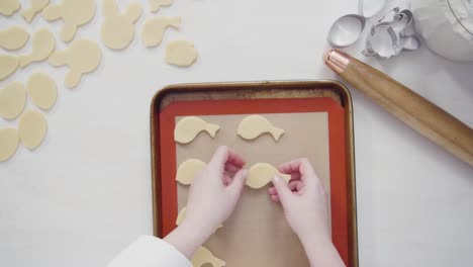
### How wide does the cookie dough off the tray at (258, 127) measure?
4 centimeters

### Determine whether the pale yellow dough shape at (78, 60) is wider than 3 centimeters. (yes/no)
Yes

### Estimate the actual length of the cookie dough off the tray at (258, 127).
7 centimeters

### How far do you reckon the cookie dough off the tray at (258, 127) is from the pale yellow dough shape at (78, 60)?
31 centimeters

